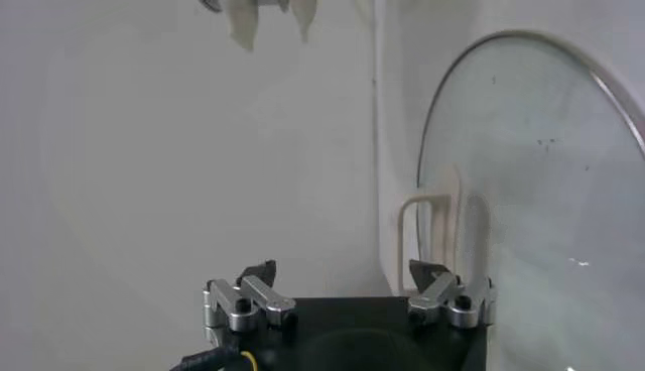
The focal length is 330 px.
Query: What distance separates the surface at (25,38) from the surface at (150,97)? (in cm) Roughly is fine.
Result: About 23 cm.
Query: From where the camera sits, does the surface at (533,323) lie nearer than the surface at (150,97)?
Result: Yes.
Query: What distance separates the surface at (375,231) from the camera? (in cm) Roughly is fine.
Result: About 68 cm.
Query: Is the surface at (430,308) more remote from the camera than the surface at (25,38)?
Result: No.
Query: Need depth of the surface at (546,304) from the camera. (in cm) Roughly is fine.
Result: About 19 cm.
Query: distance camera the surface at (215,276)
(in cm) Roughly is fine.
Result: About 70 cm.
